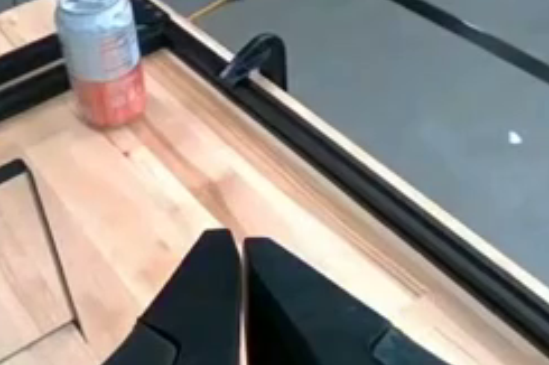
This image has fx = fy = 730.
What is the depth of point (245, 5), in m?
2.44
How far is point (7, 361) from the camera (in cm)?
45.7
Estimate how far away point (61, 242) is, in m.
0.56
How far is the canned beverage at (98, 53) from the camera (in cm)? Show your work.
Real span ≈ 6.4 cm
Endpoints: (65, 62), (136, 44)
Apparent span = sqrt((136 - 65)^2 + (62 - 44)^2) = 73 px
Distance from the camera = focal length * real span / apparent span = 730 * 6.4 / 73 = 64.0 cm
